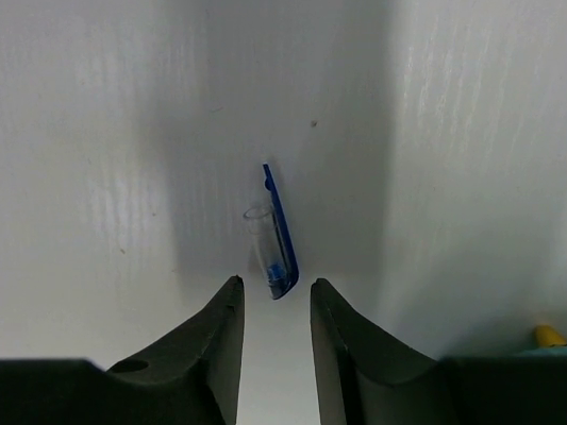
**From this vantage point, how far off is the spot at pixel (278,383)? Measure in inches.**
7.1 in

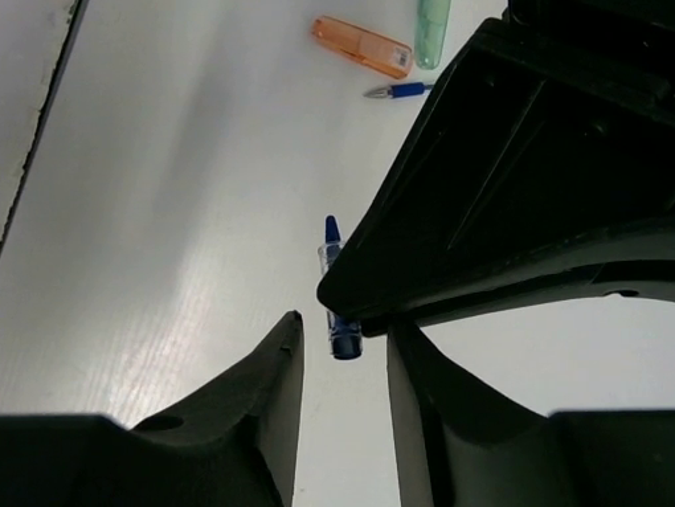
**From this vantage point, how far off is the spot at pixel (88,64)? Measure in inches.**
13.0 in

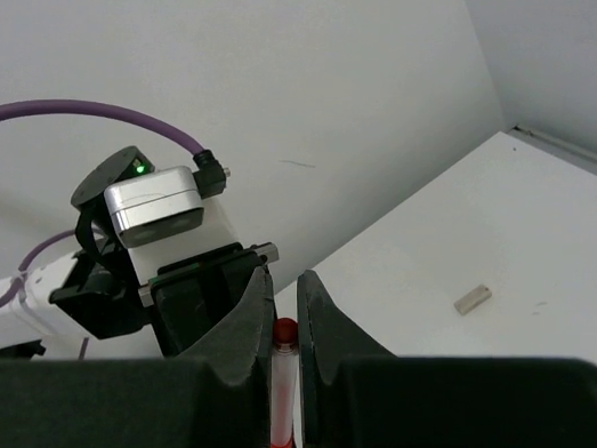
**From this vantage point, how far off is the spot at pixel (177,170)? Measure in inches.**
8.4 in

